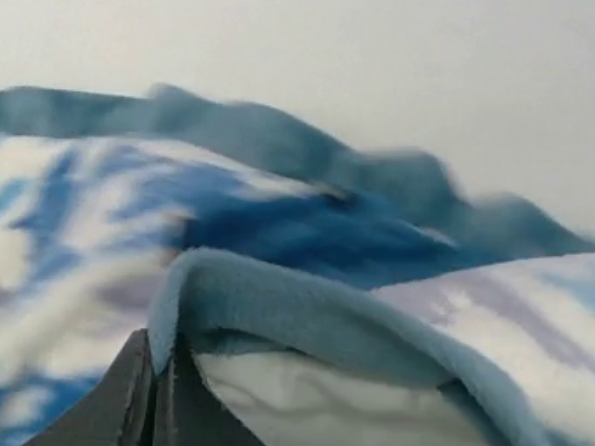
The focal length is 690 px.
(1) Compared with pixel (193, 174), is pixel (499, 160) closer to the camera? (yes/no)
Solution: no
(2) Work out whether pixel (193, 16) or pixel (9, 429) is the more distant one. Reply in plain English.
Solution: Pixel (193, 16) is the farther one.
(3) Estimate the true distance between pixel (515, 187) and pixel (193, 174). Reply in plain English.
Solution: It's about 25.6 centimetres.
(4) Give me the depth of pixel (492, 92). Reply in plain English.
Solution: Pixel (492, 92) sits about 50.5 centimetres away.
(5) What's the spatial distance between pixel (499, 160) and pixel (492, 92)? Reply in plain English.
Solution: That's roughly 5.1 centimetres.
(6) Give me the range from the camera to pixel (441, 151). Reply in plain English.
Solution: I'd say 48.6 centimetres.
